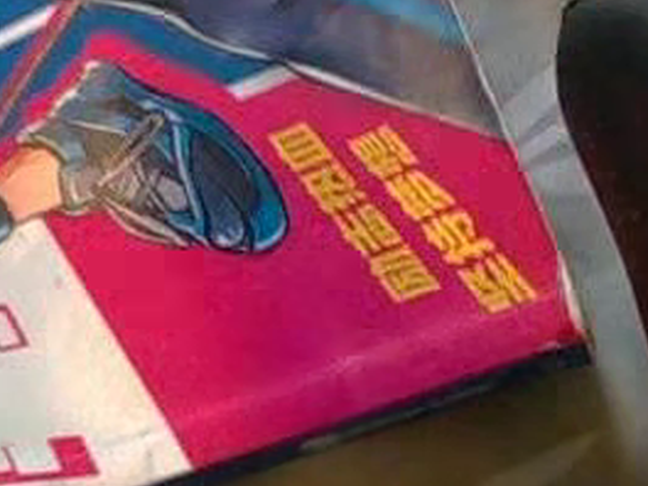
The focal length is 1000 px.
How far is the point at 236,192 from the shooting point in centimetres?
9.7

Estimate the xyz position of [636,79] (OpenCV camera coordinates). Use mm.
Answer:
(26, -14, 81)

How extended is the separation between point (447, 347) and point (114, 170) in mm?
39

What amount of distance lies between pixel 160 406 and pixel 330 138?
31mm

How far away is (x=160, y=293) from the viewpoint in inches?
3.83

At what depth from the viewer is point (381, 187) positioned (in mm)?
93

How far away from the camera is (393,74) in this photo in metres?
0.095

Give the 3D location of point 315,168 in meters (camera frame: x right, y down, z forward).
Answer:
(-0.001, -0.007, 0.095)

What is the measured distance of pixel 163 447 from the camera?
94mm

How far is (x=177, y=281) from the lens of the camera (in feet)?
0.318

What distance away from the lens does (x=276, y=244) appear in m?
0.095

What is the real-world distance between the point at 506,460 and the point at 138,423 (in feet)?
0.116

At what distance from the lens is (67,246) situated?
0.333 feet

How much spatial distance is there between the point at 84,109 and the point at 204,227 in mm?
20

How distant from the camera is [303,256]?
9.4cm

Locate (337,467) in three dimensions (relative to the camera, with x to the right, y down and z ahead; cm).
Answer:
(0.1, 2.2, 10.1)
